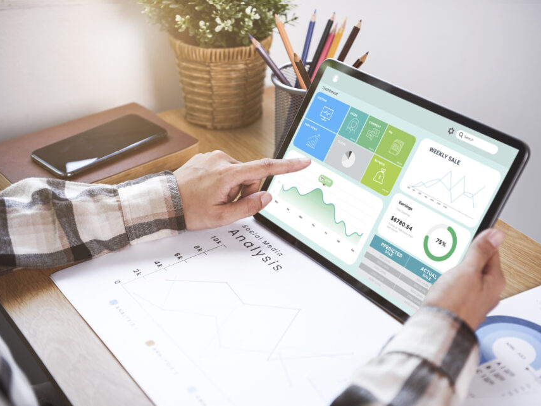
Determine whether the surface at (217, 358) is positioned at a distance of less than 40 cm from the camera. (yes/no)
no
